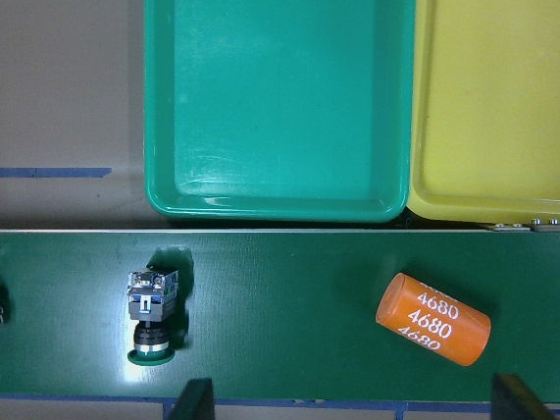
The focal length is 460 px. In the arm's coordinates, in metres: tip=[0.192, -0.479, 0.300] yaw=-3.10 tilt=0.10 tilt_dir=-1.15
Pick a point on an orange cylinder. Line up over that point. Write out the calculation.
Orange cylinder: pixel (434, 320)
Spot straight below the gripper: (341, 284)
Error right in the image ≈ 0.073 m
Error up in the image ≈ -0.026 m
Image right, in the arm's axes = (cos(yaw), sin(yaw)) = (cos(-3.10), sin(-3.10)) = (-0.999, -0.042)
Image up, in the arm's axes = (-sin(yaw), cos(yaw)) = (0.042, -0.999)
Move = error right × image right + error up × image up = 0.073 × (-0.999, -0.042) + (-0.026) × (0.042, -0.999) = (-0.074, 0.023) m
Goal = tip + move = (0.192, -0.479) + (-0.074, 0.023) = (0.118, -0.456) m
Distance to move = √((-0.074)² + 0.023²) = 0.077 m
Lined up to begin with (within 0.02 m)? 0.077 ≥ 0.02, so no
